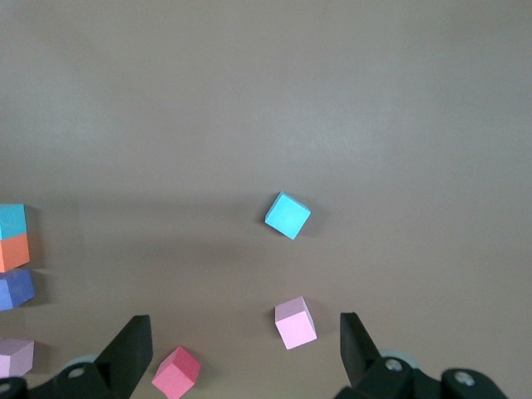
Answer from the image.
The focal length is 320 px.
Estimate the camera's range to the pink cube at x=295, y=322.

58.5 centimetres from the camera.

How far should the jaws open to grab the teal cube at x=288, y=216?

Around 6.7 centimetres across.

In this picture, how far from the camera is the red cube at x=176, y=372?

60.4 centimetres from the camera.

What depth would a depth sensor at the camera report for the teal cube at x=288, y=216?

Roughly 56.7 centimetres.

